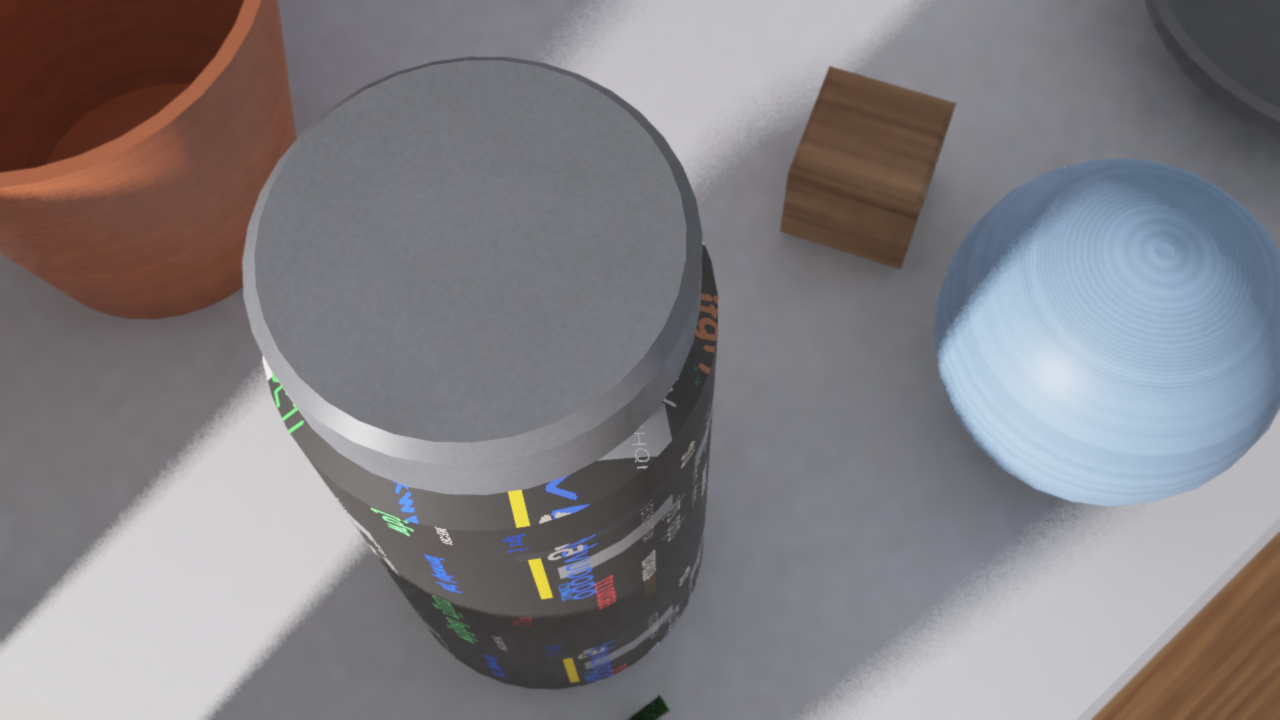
- How far away does the ball located at (1113, 332) sit from the point where this was shot in cm?
- ~24.2 centimetres.
- 60 centimetres: is the cube located at (864, 166) farther than that from the camera?
- Nope.
- So how far away from us is the jar located at (499, 356) in this picture in cm?
- ~16.5 centimetres.
